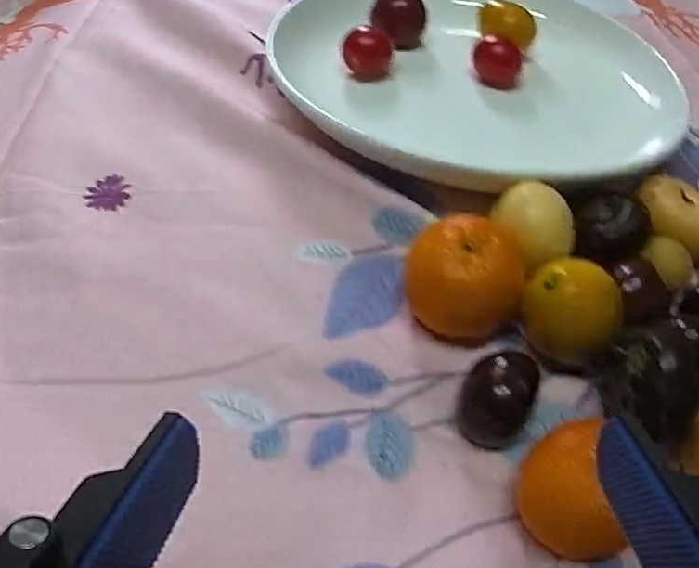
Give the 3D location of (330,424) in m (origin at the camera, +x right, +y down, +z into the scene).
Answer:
(-0.007, 0.049, 0.193)

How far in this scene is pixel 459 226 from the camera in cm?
20.4

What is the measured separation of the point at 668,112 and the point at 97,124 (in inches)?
13.47

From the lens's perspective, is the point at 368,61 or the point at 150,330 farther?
the point at 368,61

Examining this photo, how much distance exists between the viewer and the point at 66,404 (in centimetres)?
19.4

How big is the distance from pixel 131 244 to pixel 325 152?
0.11m

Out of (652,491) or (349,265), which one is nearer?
(652,491)

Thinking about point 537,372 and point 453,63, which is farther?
point 453,63

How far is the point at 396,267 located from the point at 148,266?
0.355 ft

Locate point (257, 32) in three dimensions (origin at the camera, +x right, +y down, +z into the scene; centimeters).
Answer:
(-6.9, -18.2, 38.4)

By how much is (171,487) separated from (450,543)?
9.8cm

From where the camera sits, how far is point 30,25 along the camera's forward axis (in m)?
0.42

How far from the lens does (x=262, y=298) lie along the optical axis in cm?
22.9

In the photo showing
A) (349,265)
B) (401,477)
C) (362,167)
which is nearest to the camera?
(401,477)

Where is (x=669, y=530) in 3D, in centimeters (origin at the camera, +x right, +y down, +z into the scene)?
(5.0, 4.0, 7.5)

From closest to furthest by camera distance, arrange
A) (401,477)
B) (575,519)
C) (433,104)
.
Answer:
(575,519), (401,477), (433,104)

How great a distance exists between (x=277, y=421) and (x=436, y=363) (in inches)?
2.45

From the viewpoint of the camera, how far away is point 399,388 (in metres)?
0.20

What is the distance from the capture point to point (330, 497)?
0.575 ft

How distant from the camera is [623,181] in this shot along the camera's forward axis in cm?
24.4

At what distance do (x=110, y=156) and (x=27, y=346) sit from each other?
4.90 inches

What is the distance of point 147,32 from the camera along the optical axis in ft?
1.28

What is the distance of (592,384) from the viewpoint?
0.655ft
